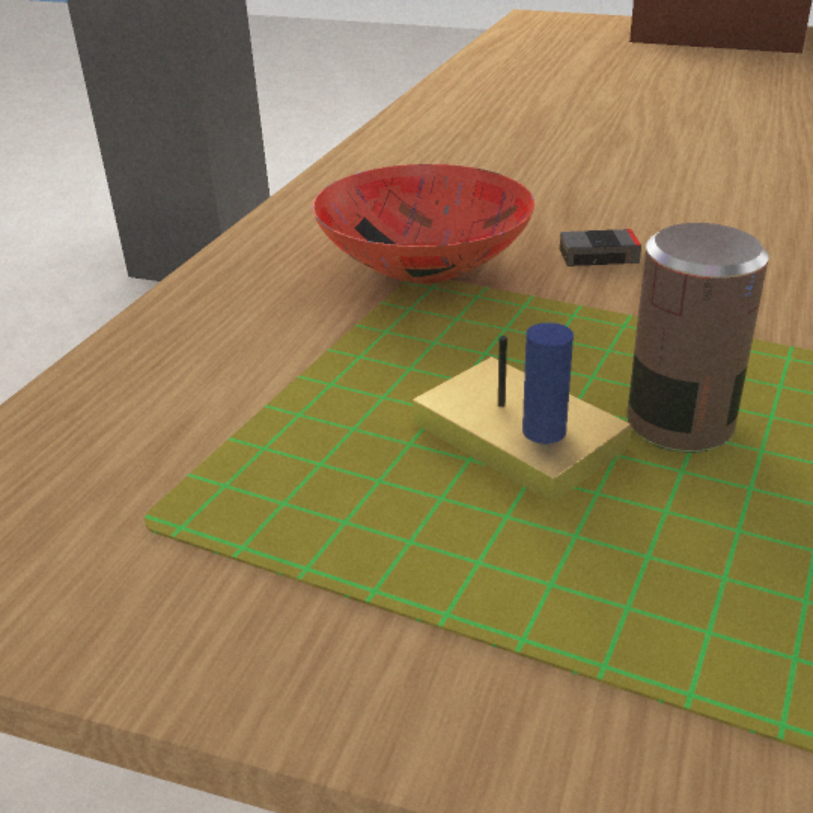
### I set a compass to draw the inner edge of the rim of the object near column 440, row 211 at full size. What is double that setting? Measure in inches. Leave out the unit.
6.8

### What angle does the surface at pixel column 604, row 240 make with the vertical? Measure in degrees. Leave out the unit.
88

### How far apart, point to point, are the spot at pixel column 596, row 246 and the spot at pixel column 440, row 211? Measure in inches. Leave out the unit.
5.6

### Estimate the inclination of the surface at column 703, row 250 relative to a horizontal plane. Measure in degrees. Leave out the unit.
0

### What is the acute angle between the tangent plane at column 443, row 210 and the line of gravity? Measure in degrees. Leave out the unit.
48

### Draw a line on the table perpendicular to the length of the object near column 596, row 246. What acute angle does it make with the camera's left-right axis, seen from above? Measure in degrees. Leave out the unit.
89

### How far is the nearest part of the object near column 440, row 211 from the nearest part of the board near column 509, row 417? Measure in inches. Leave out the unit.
4.0

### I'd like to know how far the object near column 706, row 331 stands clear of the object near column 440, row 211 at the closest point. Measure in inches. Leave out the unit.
6.5

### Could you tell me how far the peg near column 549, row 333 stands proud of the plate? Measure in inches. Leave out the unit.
2.6

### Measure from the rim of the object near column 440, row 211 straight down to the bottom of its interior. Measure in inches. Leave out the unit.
2.0

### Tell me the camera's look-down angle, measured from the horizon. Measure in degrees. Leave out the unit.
34

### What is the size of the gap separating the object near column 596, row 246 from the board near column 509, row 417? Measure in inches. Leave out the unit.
7.6

